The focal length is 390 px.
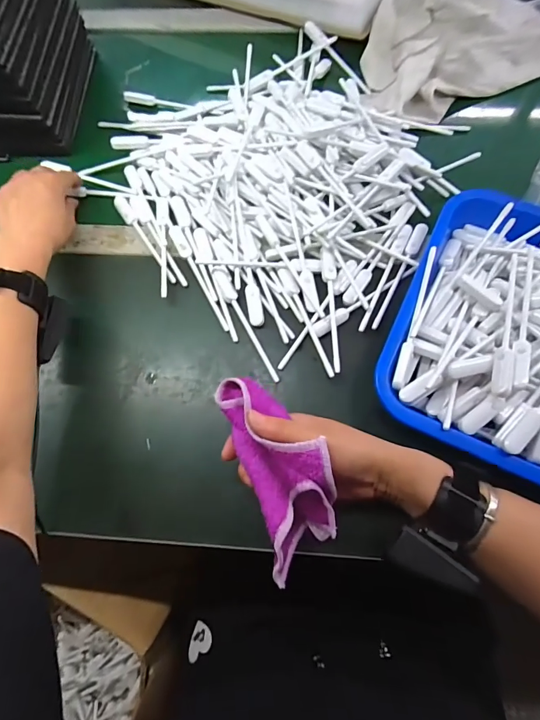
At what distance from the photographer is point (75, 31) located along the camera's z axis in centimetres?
51.6

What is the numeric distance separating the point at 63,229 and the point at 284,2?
45.8cm

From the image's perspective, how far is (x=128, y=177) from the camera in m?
0.488

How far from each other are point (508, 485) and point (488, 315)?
0.152m

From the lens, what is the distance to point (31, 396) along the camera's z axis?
323mm

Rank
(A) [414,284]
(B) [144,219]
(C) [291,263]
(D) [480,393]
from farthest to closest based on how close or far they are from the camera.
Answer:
(B) [144,219] → (C) [291,263] → (A) [414,284] → (D) [480,393]

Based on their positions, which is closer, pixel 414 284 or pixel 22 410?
pixel 22 410

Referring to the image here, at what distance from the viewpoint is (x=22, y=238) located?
372 millimetres

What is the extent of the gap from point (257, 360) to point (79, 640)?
1.915 feet

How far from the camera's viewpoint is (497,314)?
35.9cm

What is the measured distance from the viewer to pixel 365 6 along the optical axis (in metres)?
0.508

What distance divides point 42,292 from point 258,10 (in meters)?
0.530

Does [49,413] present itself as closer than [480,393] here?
No

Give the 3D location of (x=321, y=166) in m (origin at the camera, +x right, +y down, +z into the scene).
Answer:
(0.058, -0.221, 0.440)

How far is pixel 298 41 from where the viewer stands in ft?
1.801

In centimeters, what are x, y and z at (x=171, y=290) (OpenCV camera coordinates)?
(-11.0, -7.8, 44.2)

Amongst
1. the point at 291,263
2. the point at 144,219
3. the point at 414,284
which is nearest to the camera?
the point at 414,284

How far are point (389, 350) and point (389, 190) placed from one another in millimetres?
213

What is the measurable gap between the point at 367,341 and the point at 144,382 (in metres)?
0.235

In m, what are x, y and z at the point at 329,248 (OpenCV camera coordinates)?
(0.065, -0.121, 0.420)

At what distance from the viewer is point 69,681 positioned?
60.3cm

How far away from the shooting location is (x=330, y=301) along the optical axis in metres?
0.411

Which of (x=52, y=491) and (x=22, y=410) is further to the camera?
(x=52, y=491)
